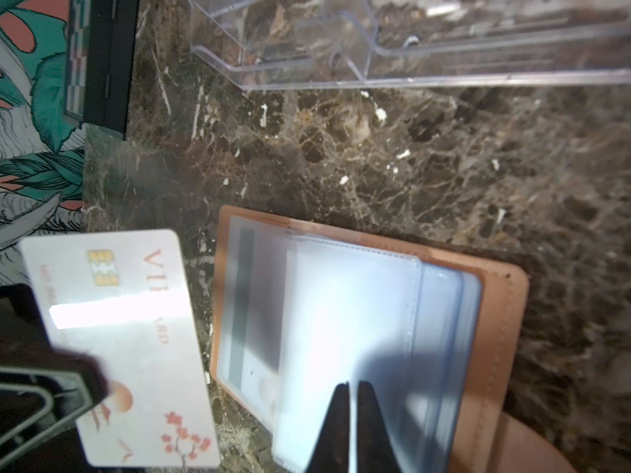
Within the frame, could more equal-width items be lined up side by side to the left of the whitish credit card at <131, 327> than to its right?
No.
Measuring x from the photo's centre, increasing to the right, is the whitish credit card at <131, 327>'s horizontal error negative or positive?
Negative.
